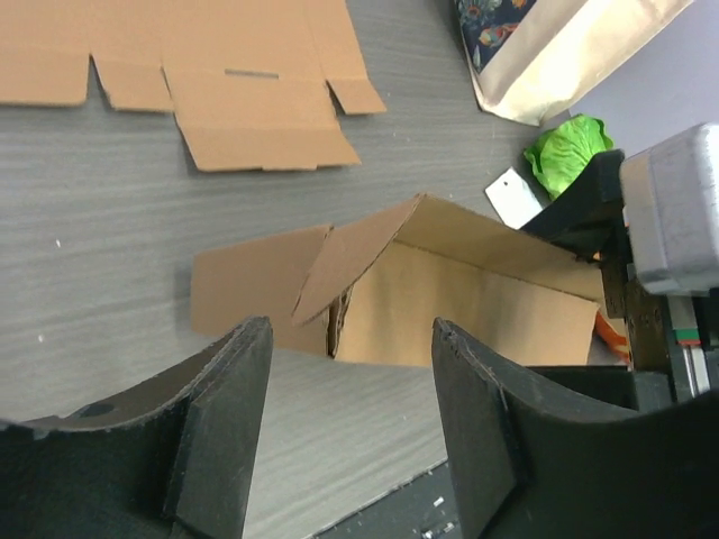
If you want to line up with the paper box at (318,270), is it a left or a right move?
left
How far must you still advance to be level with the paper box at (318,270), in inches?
2.0 in
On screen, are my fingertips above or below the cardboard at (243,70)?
below
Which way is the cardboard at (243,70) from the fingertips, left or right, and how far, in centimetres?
left by 11.7 cm
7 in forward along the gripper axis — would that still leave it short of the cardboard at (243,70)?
yep
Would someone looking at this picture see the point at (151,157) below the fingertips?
nope
